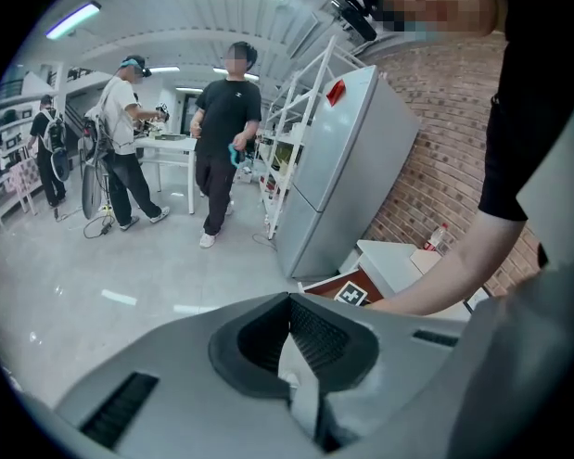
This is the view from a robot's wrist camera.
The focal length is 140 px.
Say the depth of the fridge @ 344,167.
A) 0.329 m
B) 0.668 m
B
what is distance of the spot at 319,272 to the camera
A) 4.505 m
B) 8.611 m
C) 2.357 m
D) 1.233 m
D
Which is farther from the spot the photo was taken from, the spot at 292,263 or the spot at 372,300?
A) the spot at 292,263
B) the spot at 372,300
A
